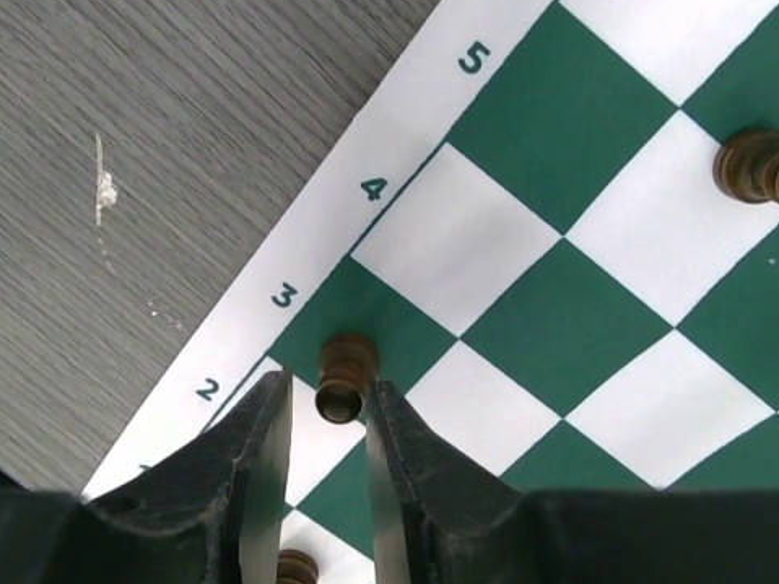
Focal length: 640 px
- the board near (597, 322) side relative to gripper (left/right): right
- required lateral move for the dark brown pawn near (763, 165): right
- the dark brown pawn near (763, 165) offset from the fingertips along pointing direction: 23 mm
